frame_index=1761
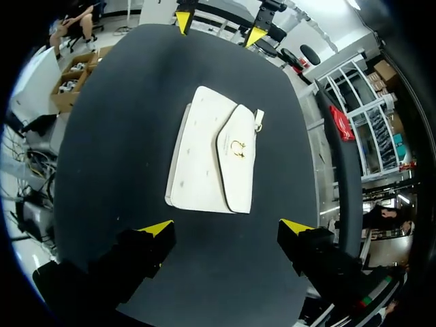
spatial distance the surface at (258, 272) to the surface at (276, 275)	3 inches
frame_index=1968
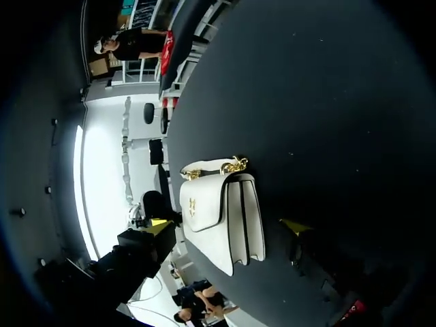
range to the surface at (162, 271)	89 inches
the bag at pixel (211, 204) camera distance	7 inches
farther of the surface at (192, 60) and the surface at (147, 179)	the surface at (147, 179)
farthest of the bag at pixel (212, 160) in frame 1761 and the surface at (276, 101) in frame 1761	the surface at (276, 101) in frame 1761
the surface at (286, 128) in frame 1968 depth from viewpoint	5 inches
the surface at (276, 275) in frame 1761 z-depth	11 inches
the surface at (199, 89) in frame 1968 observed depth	12 inches
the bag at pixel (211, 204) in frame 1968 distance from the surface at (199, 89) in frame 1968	11 inches
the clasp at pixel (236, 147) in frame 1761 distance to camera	9 inches
